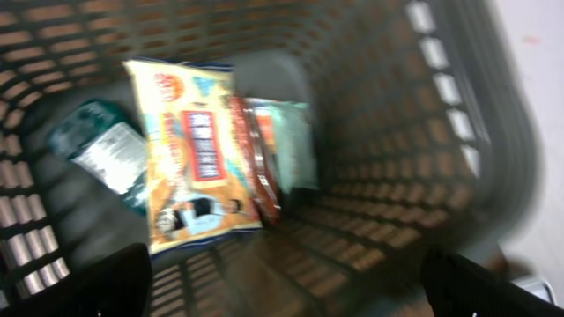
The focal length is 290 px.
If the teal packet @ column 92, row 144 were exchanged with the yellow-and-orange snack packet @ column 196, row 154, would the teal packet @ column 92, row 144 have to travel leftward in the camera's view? no
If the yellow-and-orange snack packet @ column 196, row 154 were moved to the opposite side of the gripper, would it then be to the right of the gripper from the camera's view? yes
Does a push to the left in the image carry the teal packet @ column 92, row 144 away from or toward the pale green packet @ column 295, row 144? away from
